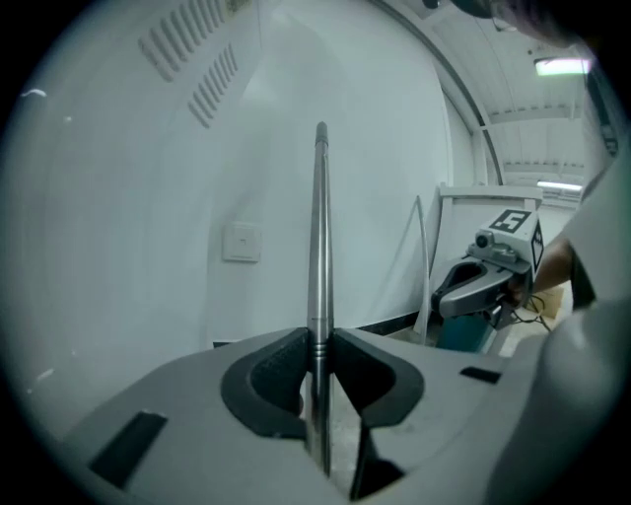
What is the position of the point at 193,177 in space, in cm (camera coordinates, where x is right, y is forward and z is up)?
(-28.2, 25.5, 17.2)

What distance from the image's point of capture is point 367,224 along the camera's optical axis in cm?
46.8

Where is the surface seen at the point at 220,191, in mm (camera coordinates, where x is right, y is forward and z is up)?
(-224, 289, 140)

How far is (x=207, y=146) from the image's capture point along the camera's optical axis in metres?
0.252

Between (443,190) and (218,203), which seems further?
(443,190)

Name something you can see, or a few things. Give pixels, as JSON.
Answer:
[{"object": "handle", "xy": [320, 238]}]

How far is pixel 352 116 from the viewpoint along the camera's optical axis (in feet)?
1.240

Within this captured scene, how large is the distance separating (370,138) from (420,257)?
1.833 ft

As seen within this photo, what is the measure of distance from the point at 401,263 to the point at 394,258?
5.7cm

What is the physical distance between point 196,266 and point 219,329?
0.616ft

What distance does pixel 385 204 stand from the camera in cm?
48.6

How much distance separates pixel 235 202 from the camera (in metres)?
0.307

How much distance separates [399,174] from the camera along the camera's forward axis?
1.624ft

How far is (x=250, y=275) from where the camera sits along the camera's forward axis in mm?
355

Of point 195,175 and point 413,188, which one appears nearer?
point 195,175

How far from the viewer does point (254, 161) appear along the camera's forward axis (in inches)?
12.01

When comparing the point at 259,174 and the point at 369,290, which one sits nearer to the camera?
the point at 259,174

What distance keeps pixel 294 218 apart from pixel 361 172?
26.3 centimetres
